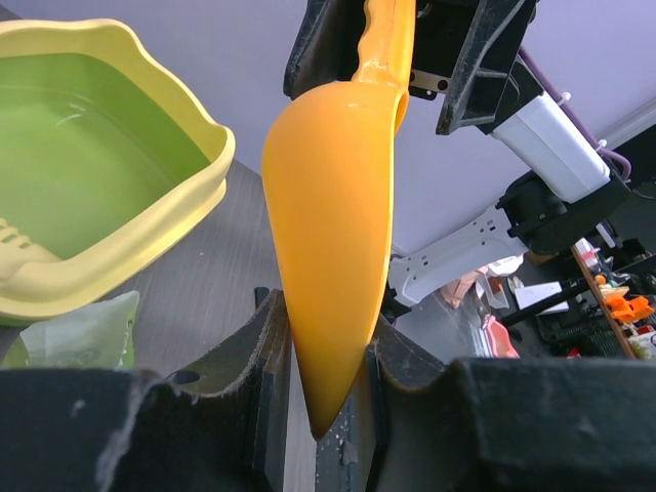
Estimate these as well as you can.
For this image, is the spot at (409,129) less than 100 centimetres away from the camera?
Yes
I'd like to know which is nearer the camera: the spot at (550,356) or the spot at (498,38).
The spot at (498,38)
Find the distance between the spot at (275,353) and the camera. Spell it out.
Ten centimetres
